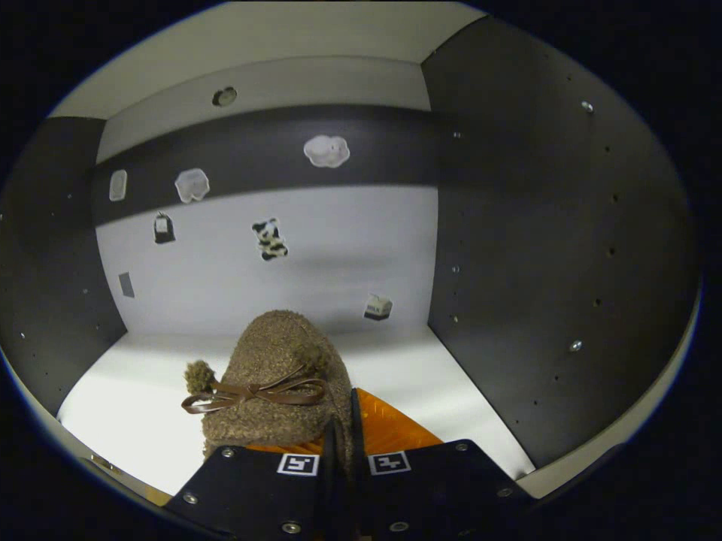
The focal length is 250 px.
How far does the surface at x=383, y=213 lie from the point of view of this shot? 28.0 centimeters.
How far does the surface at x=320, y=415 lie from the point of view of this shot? 9.9 centimeters.
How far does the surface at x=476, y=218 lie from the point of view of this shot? 21.2 centimeters.
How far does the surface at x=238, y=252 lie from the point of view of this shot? 26.0 centimeters.
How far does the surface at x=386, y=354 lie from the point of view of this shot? 28.6 centimeters.
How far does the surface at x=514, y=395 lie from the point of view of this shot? 14.7 centimeters.
